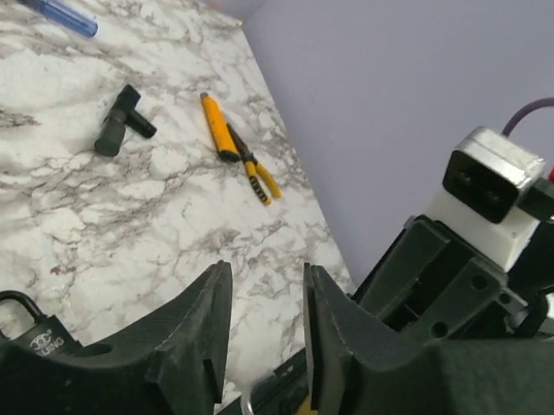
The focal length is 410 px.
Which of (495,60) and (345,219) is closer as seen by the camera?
(495,60)

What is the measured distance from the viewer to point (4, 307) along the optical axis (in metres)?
0.349

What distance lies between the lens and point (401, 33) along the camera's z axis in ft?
2.610

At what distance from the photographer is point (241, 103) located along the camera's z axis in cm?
81.6

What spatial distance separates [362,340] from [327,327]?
12 millimetres

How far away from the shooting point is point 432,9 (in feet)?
2.500

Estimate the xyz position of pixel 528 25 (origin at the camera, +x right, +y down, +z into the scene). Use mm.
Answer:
(427, -309, 680)

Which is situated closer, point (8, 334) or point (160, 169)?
point (8, 334)

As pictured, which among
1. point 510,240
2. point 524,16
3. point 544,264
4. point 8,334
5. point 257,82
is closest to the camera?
point 510,240

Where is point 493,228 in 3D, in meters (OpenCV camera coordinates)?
(0.121, 0.012, 0.222)

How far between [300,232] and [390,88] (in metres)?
0.343

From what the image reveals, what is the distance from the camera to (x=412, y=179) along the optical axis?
80.6 centimetres

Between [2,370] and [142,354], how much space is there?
1.43 inches

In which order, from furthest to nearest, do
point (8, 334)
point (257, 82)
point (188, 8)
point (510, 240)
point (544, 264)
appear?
point (257, 82) → point (188, 8) → point (8, 334) → point (544, 264) → point (510, 240)

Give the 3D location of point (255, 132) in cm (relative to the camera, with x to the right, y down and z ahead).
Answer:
(-4.2, -14.8, 80.9)

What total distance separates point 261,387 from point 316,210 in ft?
1.393

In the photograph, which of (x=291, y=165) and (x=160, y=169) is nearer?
(x=160, y=169)

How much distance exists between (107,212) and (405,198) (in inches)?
22.55

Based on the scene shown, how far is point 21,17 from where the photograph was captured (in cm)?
49.5

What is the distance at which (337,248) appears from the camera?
87.7 centimetres

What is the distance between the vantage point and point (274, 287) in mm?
649

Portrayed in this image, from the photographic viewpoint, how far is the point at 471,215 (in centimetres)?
22.8

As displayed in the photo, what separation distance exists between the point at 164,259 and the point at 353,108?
542mm
